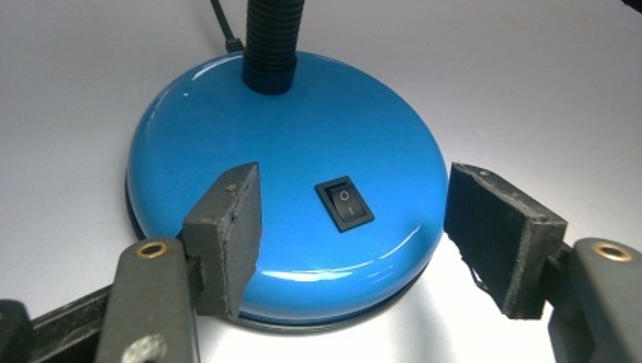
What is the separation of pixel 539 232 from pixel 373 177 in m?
0.068

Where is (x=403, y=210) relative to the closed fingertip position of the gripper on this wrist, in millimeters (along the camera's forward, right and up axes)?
(12, 21, -5)

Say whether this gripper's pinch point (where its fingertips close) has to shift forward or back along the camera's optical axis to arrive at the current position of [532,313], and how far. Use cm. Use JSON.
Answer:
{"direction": "back", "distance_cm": 3.8}

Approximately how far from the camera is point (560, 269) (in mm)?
67

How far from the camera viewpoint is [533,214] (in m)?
0.070

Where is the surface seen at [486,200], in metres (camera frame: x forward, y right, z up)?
(0.083, 0.042, -0.005)

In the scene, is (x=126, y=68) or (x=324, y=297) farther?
(x=126, y=68)

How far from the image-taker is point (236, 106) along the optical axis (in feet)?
0.457

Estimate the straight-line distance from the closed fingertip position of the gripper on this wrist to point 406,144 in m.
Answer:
0.049

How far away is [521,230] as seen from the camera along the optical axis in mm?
71

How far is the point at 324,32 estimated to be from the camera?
0.232 meters

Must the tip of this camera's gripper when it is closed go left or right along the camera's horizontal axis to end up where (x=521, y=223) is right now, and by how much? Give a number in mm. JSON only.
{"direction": "right", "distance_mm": 33}

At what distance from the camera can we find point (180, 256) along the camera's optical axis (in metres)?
0.064

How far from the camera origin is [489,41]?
282mm

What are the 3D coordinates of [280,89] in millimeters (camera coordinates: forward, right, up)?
(147, -17, 41)

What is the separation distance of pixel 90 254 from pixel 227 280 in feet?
0.259

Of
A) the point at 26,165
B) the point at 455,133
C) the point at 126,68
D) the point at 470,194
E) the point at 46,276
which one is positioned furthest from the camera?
the point at 455,133

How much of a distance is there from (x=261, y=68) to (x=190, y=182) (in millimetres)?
58

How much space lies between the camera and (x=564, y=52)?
30.2 cm

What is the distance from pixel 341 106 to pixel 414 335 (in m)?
0.100

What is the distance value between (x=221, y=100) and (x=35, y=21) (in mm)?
132

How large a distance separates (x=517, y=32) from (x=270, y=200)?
314 mm

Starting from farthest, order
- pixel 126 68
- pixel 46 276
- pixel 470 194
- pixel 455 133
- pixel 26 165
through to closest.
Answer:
pixel 455 133, pixel 126 68, pixel 26 165, pixel 46 276, pixel 470 194

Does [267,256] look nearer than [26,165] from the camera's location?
Yes

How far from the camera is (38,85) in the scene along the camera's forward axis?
0.508 ft

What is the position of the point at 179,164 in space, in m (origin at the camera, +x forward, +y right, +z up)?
(0.119, -0.051, 0.006)

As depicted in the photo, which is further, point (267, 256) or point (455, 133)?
point (455, 133)
